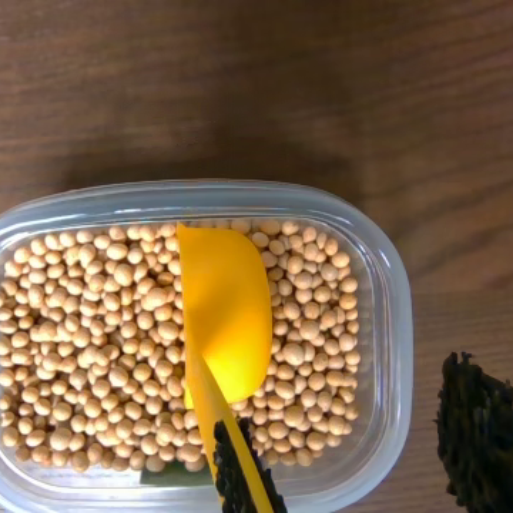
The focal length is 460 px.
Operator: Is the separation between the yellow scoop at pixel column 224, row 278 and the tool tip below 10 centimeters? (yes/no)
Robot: yes
